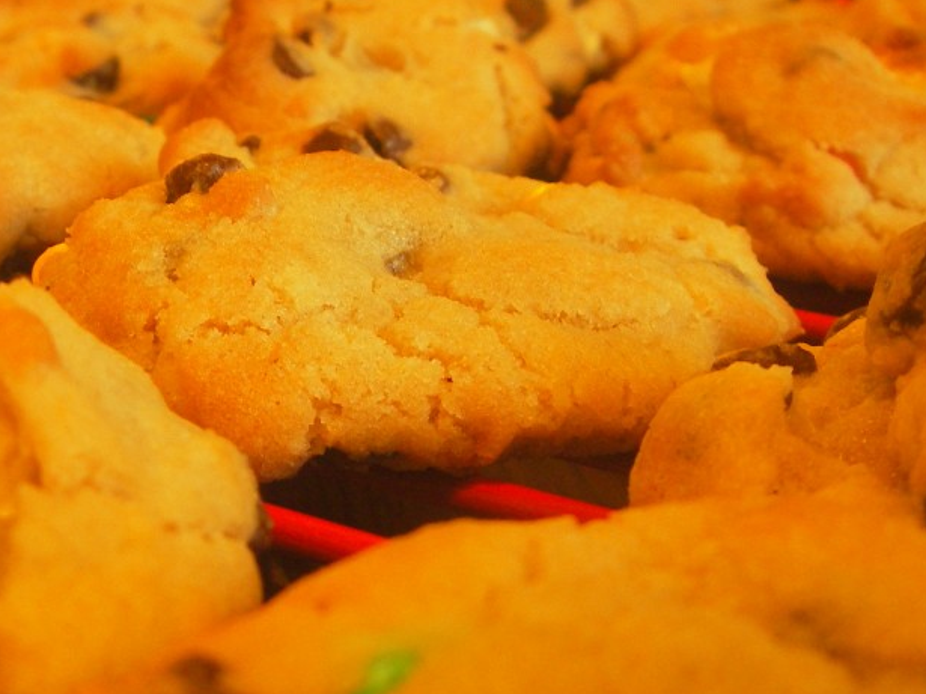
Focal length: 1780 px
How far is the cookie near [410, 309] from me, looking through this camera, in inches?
I'd estimate 5.5 in.
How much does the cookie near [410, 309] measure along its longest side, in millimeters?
60 mm or so.
